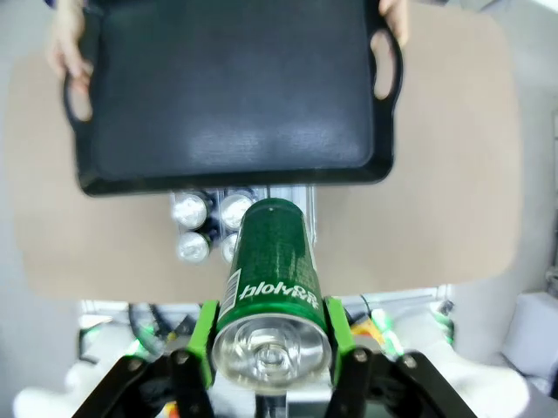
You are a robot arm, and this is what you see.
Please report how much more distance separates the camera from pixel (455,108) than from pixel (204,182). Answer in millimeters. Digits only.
168

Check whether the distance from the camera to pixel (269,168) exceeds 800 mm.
no

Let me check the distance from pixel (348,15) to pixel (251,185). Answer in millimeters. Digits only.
245

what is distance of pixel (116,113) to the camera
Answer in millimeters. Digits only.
355

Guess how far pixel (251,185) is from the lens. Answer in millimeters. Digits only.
370

